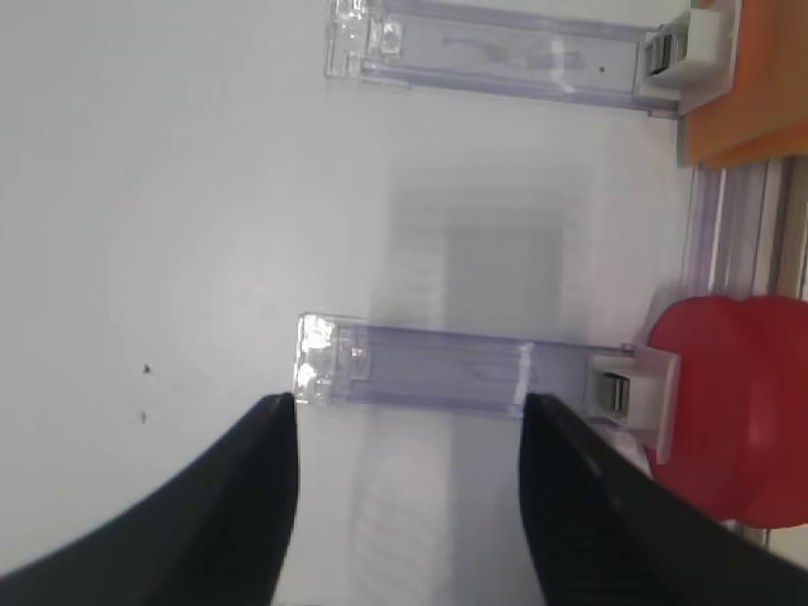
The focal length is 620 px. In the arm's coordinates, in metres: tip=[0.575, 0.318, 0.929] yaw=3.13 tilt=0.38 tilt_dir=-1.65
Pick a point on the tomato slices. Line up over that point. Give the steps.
Tomato slices: at (739, 405)
Going straight down, the gripper lands at: (395, 341)
Offset right in the picture ~ 0.107 m
Offset up in the picture ~ -0.014 m
Picture right, in the arm's axes = (cos(yaw), sin(yaw)) = (cos(3.13), sin(3.13)) = (-1.000, 0.012)
Picture up, in the arm's axes = (-sin(yaw), cos(yaw)) = (-0.012, -1.000)
Move = offset right * picture right + offset up * picture up = 0.107 * (-1.000, 0.012) + (-0.014) * (-0.012, -1.000) = (-0.107, 0.015) m
Target = tip + move = (0.575, 0.318) + (-0.107, 0.015) = (0.468, 0.333) m
Length of the move = sqrt((-0.107)**2 + 0.015**2) = 0.108 m
Lined up before the move (within 0.02 m)? 0.108 >= 0.02, so no
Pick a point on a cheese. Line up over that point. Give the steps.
Cheese: at (753, 76)
Going straight down, the gripper lands at: (395, 341)
Offset right in the picture ~ 0.125 m
Offset up in the picture ~ 0.097 m
Picture right, in the arm's axes = (cos(yaw), sin(yaw)) = (cos(3.13), sin(3.13)) = (-1.000, 0.012)
Picture up, in the arm's axes = (-sin(yaw), cos(yaw)) = (-0.012, -1.000)
Move = offset right * picture right + offset up * picture up = 0.125 * (-1.000, 0.012) + 0.097 * (-0.012, -1.000) = (-0.126, -0.096) m
Target = tip + move = (0.575, 0.318) + (-0.126, -0.096) = (0.449, 0.222) m
Length of the move = sqrt((-0.126)**2 + (-0.096)**2) = 0.158 m
Lined up before the move (within 0.02 m)? 0.158 >= 0.02, so no
